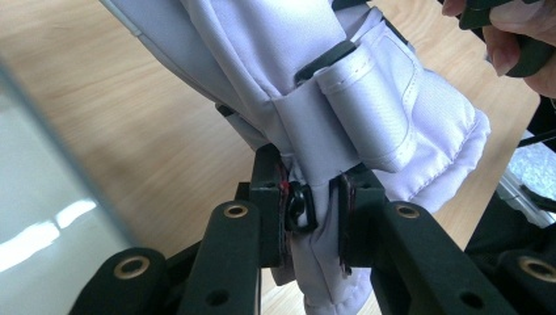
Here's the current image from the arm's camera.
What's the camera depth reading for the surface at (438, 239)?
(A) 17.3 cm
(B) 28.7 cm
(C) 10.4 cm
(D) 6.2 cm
D
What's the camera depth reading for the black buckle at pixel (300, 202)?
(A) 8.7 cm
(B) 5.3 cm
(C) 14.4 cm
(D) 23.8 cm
A
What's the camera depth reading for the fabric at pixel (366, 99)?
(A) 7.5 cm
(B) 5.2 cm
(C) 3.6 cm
A
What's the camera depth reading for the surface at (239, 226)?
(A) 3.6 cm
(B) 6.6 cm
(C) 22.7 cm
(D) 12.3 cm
B
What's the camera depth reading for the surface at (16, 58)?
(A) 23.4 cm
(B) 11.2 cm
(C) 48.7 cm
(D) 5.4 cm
A
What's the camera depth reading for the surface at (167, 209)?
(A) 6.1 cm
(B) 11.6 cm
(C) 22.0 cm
C
